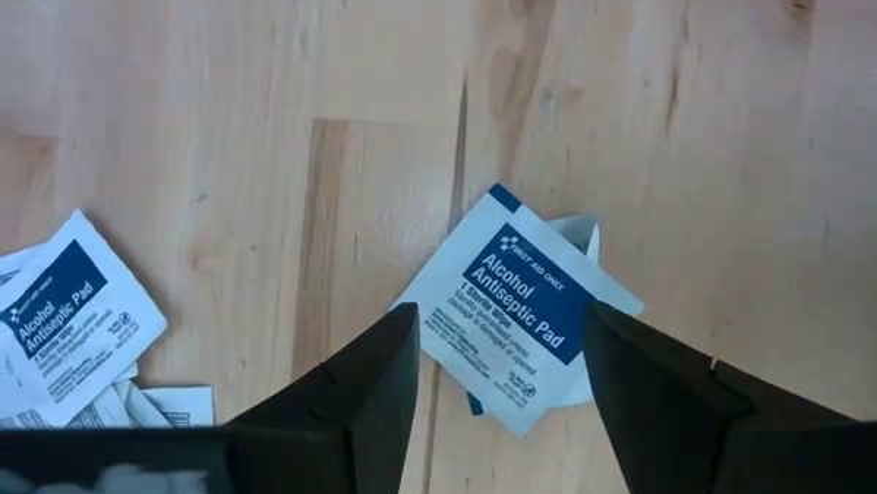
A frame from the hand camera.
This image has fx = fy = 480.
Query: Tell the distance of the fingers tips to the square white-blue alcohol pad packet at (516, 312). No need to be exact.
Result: 2cm
